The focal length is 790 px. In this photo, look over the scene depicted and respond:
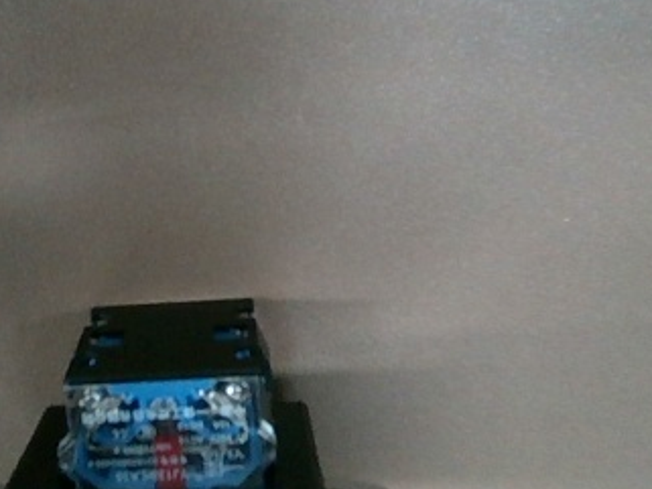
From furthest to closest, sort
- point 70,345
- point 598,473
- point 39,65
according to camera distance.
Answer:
point 598,473 → point 70,345 → point 39,65

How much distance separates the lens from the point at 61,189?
5.29 inches

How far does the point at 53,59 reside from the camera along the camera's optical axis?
0.413ft

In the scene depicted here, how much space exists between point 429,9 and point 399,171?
0.094 feet

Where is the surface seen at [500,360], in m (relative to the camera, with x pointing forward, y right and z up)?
(0.159, 0.033, -0.022)

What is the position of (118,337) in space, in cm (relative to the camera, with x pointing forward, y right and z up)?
(13.3, -3.5, -1.6)

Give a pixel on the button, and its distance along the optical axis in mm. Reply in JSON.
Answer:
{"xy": [167, 437], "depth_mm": 123}

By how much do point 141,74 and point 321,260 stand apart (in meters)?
0.047

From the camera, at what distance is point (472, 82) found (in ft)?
0.451

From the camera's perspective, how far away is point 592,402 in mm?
165

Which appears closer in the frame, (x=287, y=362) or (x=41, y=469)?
(x=41, y=469)

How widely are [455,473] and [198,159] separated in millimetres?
84

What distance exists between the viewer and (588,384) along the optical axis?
164 mm

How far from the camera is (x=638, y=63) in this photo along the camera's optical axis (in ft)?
0.460

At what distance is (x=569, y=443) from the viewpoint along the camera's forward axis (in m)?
0.168

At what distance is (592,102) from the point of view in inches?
5.58

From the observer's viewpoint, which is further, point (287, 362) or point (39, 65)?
point (287, 362)

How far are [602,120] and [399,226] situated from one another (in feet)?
0.131
